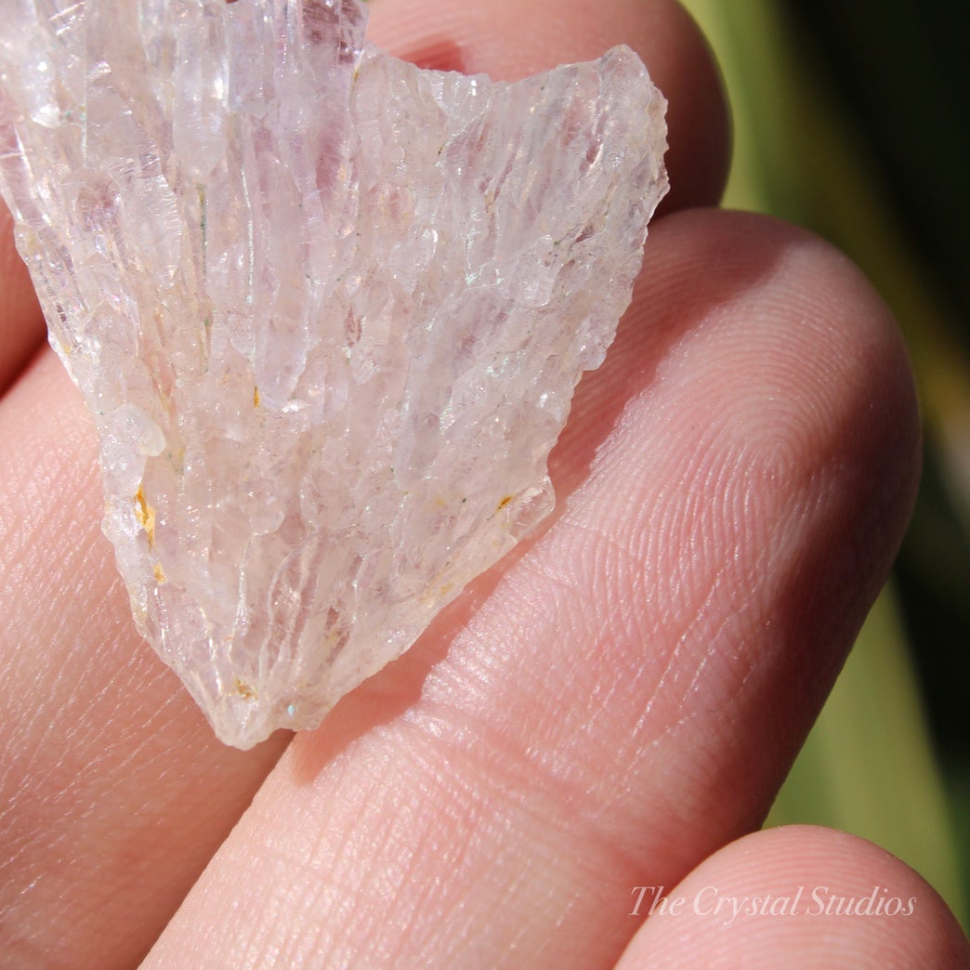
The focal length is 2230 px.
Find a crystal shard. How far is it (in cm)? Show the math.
Location: (305, 296)
Endpoints: (217, 1), (405, 646)
Span in pixels = sqrt((405 - 217)**2 + (646 - 1)**2) = 672 px
Actual span ~ 2.9 cm
Distance from the camera = focal length * actual span / span in pixels = 2230 * 2.9 / 672 = 9.6 cm
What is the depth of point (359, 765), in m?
0.094
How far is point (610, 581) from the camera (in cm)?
9.4
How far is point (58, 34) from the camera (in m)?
0.097
